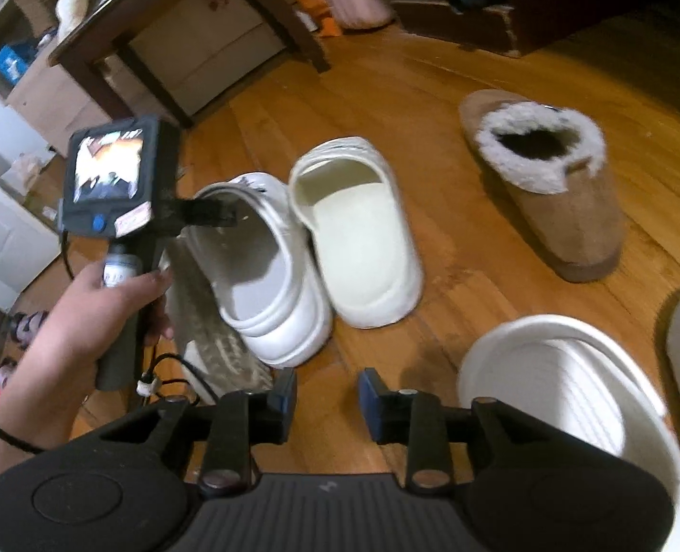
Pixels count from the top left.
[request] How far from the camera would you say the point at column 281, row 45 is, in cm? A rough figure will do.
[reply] 90cm
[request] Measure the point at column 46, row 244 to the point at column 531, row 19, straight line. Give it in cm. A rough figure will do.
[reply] 154cm
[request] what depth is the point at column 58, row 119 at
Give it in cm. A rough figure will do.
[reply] 83cm
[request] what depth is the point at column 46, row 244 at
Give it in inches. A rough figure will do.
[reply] 40in
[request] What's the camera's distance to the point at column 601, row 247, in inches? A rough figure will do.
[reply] 8in
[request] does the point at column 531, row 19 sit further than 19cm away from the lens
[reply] yep
